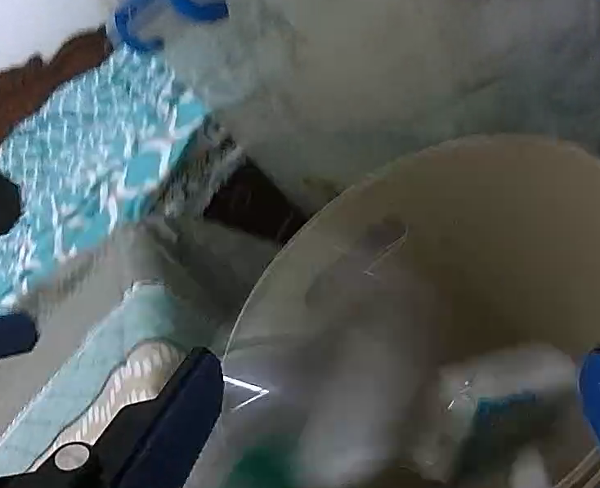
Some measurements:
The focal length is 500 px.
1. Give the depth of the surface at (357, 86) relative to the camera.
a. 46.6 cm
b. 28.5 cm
b. 28.5 cm
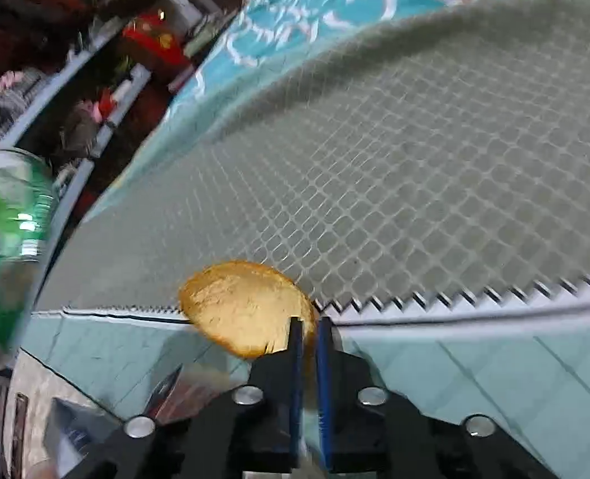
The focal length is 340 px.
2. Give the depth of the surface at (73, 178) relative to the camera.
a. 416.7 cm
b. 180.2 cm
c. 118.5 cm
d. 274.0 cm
c. 118.5 cm
